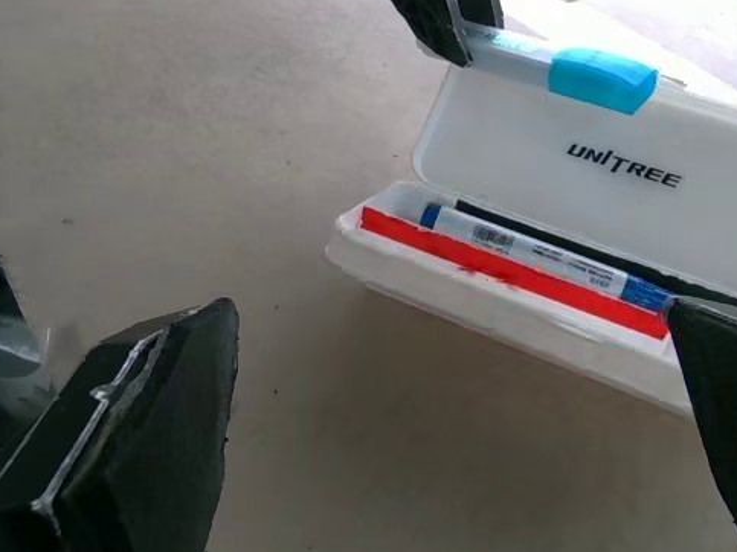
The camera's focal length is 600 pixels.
Q1. How far does the camera sit from the point at (80,372)? Round it.
A1. 7 cm

Q2. Please determine how far apart the point at (57,235) and the point at (80,372) are. Round it.
A2. 24 cm

Q3. How far is the point at (37,209) from me, looking through this camera? Round it.
A3. 29 cm

